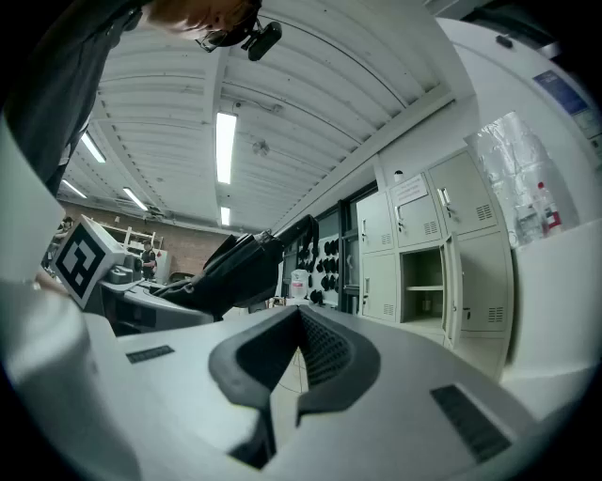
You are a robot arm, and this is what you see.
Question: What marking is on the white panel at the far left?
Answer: It has a black-and-white square marker like a fiducial tag.

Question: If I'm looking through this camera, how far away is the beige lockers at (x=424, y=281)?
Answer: 0.9 metres

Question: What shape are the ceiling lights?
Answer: They are long, narrow rectangles.

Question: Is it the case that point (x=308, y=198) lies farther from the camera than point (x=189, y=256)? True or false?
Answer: False

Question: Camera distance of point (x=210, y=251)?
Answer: 4.1 metres

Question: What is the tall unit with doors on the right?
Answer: It is a set of pale metal lockers.

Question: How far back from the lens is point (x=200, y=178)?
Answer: 2.2 metres

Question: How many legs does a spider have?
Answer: A spider has eight legs.

